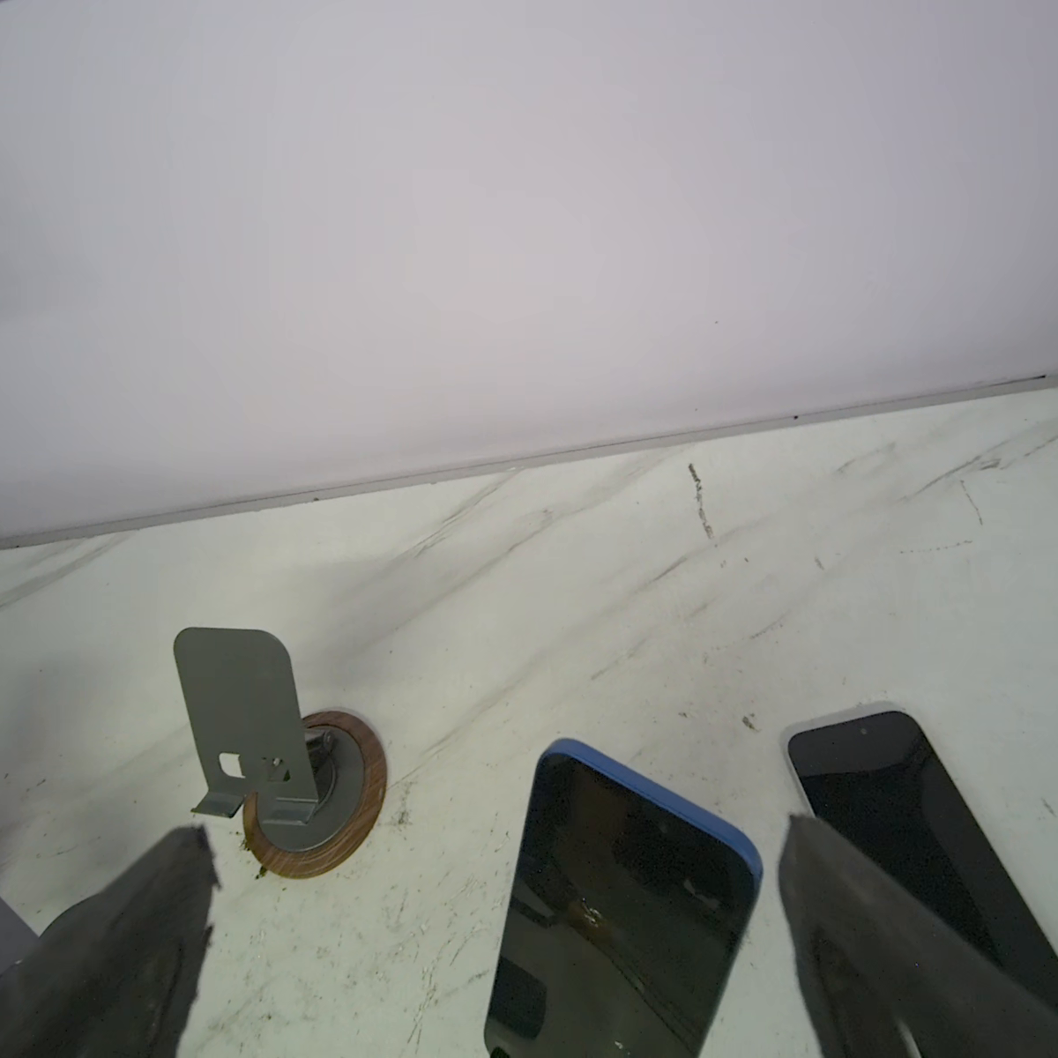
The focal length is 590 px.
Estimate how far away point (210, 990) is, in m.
0.325
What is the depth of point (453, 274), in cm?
42.8
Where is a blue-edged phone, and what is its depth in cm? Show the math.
Position in the image: (635, 890)
Endpoints: (510, 894), (741, 939)
Span in pixels = √((741 - 510)² + (939 - 894)²) = 235 px
Real span ≈ 7.9 cm
Depth = focal length × real span / span in pixels = 590 × 7.9 / 235 = 19.8 cm
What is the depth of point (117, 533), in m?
0.582
